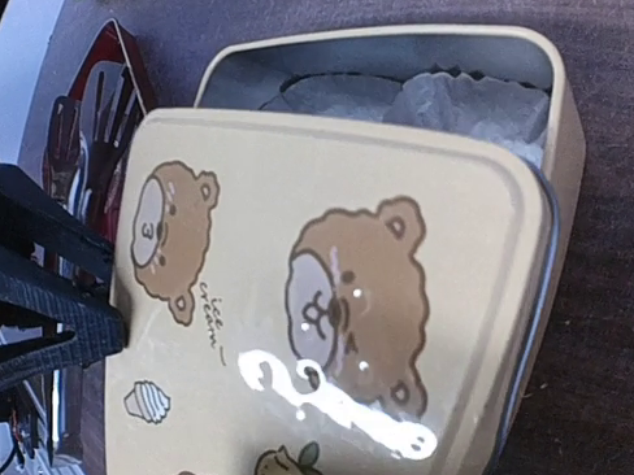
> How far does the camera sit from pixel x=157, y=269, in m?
Looks like 0.116 metres.
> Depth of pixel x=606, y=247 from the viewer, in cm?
10.2 centimetres, roughly.
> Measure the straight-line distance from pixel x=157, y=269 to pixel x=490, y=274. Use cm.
I get 8.8 centimetres.
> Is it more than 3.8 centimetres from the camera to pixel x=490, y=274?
yes
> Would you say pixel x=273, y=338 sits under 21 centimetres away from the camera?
yes
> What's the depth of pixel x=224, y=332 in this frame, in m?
I'd estimate 0.098 metres.
